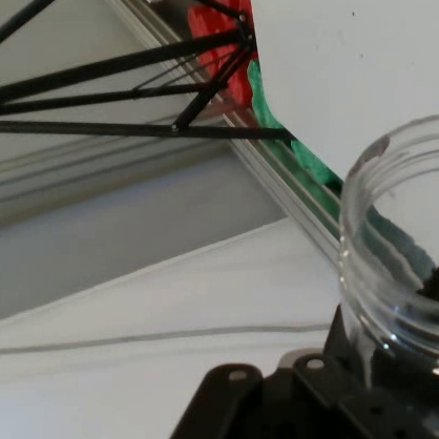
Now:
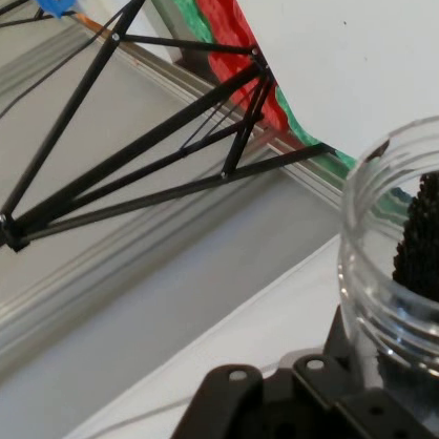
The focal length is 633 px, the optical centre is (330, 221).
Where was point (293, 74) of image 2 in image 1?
[279, 50]
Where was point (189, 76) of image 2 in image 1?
[159, 22]
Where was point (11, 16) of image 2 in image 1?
out of view
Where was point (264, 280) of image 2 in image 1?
[180, 247]
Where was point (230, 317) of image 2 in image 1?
[134, 273]
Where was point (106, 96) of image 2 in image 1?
[67, 14]
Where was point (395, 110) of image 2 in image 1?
[373, 116]
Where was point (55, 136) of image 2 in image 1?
[7, 32]
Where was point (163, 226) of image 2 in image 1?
[90, 161]
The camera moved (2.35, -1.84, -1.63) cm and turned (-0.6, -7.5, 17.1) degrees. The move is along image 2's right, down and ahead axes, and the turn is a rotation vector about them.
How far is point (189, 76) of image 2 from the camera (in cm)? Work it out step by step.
Match in image 1: (159, 22)
Lens distortion: small
With the camera's turn undone = (159, 22) rotated by (0.6, 7.5, -17.1) degrees = (194, 67)
Disparity in y = 67 − 76 = -9 px, too small to triangulate
Depth ≈ 158.6 cm
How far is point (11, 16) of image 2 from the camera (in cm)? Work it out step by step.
Match in image 1: out of view, so can't triangulate
Depth ≈ 255.5 cm
